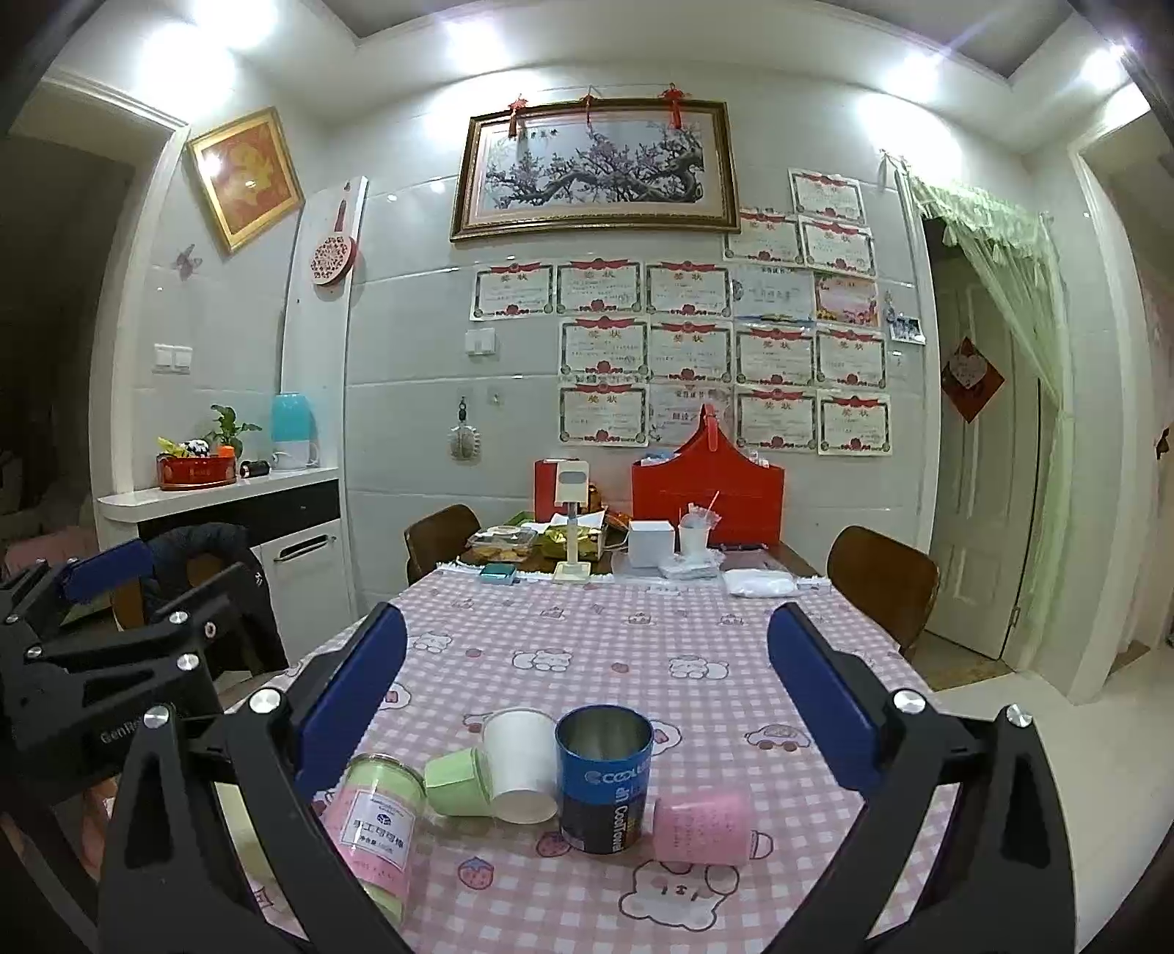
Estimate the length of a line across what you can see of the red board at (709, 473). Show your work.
Actual size ≈ 40.8 cm
Endpoints: (632, 471), (783, 476)
Size in pixels = √((783 − 632)² + (476 − 471)²) = 151 px
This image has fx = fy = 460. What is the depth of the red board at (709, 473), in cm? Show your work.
Distance from the camera = focal length × actual size / size in pixels = 460 × 40.8 / 151 = 124.3 cm
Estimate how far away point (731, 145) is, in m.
1.203
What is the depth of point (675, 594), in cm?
81.4
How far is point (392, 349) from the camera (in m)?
1.461
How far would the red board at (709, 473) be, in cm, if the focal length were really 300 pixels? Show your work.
Distance from the camera = focal length × actual size / size in pixels = 300 × 40.8 / 151 = 81.1 cm
